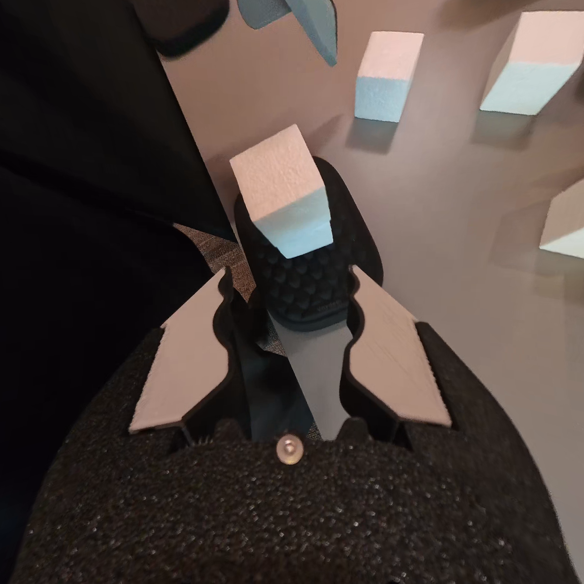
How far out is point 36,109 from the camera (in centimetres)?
16.9

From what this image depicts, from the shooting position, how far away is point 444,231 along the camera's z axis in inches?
9.44

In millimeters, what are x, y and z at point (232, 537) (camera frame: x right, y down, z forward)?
(-10, 40, 40)

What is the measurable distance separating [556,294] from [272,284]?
0.253m

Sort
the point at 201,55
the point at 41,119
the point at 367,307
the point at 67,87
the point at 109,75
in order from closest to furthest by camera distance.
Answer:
the point at 367,307
the point at 41,119
the point at 67,87
the point at 109,75
the point at 201,55

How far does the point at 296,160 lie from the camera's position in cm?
14.9

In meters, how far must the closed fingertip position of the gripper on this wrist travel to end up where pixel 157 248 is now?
0.153

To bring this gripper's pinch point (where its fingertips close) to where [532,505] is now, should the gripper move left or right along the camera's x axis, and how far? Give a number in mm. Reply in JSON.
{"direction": "right", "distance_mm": 47}

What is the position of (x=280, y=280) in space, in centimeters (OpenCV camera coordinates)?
(-1.2, -1.2, 24.8)

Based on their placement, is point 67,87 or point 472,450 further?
point 67,87

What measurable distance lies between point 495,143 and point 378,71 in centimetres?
13.5

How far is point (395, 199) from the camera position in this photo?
25.5cm

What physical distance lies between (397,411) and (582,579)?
0.291 metres

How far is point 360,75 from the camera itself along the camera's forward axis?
23.0cm

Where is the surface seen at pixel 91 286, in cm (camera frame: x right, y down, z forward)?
(-13.5, -0.4, 16.5)

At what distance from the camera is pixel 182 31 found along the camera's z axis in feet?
1.087

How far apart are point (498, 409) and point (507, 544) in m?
0.033

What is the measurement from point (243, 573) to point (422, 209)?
282mm

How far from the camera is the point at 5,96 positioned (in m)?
0.155

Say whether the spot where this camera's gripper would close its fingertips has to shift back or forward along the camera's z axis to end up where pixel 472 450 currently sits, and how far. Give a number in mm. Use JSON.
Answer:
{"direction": "back", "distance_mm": 97}

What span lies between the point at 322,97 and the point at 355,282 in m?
0.283

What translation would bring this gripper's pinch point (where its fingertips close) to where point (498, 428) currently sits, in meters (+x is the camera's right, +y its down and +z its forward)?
(0.051, 0.047, -0.093)

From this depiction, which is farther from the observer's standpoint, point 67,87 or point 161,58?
point 161,58

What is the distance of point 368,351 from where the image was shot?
8.0 cm

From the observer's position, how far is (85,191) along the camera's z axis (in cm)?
18.5

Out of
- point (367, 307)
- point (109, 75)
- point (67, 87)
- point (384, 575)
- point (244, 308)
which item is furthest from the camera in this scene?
point (244, 308)
